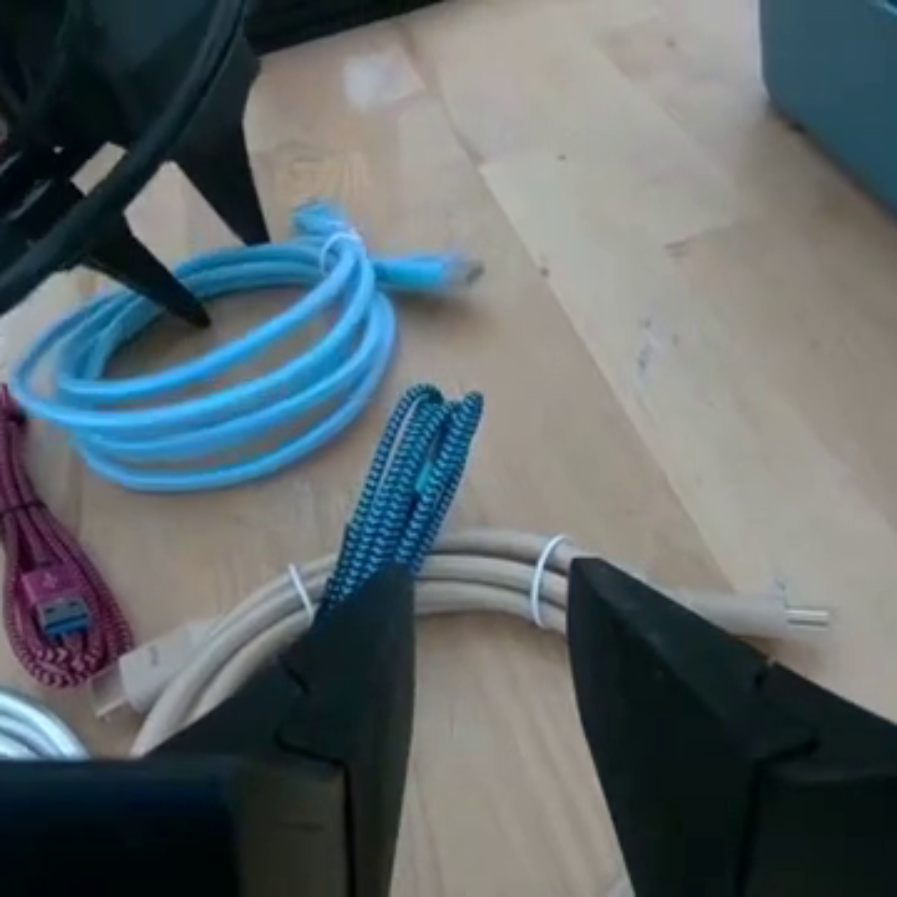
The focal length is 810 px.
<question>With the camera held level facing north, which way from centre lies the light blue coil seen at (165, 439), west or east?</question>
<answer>West.</answer>
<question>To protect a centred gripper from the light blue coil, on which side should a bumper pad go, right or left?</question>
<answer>Left.</answer>
